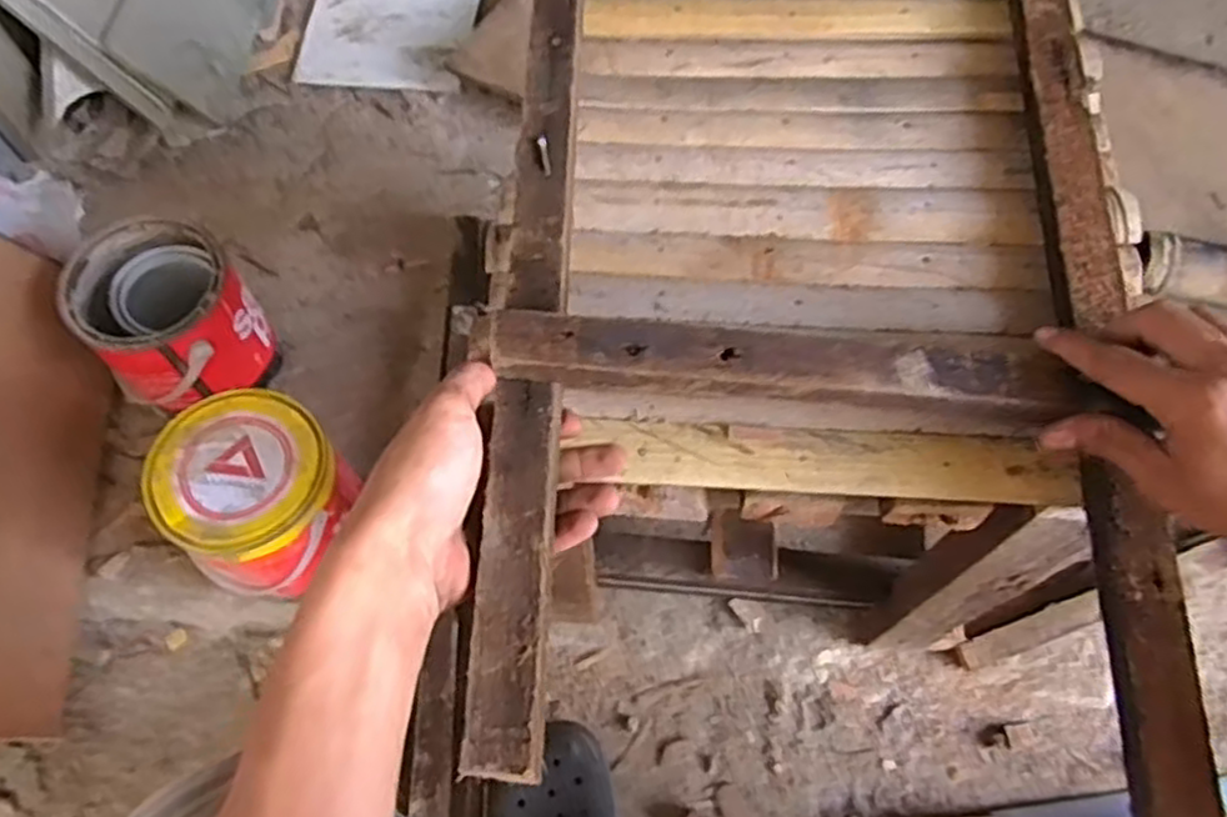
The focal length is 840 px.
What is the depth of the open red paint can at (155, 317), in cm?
87.3
